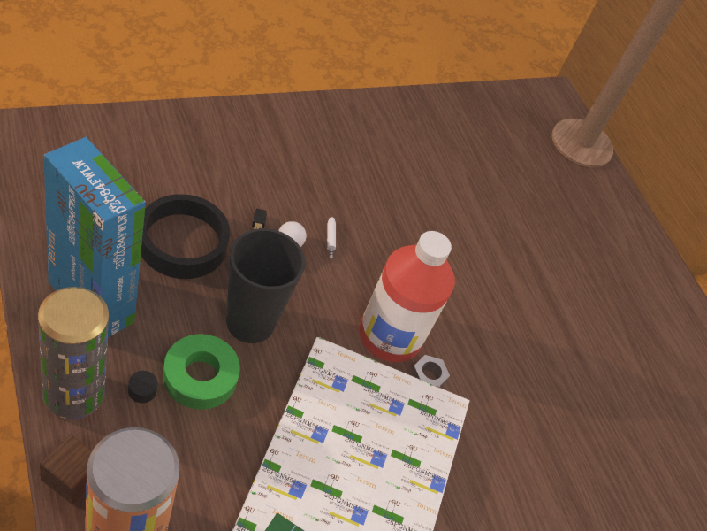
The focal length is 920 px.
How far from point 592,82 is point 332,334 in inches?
56.34

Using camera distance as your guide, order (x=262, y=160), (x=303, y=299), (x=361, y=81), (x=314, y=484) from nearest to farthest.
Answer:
1. (x=314, y=484)
2. (x=303, y=299)
3. (x=262, y=160)
4. (x=361, y=81)

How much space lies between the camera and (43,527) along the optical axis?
0.75 meters

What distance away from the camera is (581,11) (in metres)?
2.54

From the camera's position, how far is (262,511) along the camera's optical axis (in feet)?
2.56

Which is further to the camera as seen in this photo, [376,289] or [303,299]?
[303,299]

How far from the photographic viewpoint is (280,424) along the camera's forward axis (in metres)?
0.83

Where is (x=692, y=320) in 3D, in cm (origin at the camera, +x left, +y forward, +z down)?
(-38.9, 105.9, 6.3)

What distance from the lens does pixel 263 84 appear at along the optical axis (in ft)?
6.75

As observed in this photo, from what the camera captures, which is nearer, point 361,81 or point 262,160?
point 262,160

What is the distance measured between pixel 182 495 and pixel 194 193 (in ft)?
1.13

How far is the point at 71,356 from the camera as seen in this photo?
0.72 m

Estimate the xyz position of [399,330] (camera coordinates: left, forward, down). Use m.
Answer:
(-0.044, 0.884, 0.062)

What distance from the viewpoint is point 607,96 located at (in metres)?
1.12

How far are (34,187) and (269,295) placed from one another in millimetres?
306

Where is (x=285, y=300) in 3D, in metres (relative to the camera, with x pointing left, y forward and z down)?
(0.062, 0.849, 0.032)

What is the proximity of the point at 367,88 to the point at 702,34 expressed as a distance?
0.96 meters

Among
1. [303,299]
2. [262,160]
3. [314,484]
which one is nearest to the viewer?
[314,484]

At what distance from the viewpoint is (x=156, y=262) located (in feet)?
3.00

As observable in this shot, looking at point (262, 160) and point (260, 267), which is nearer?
point (260, 267)

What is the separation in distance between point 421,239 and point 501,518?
0.879ft

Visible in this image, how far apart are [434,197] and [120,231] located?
0.44 meters

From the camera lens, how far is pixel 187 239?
0.96m
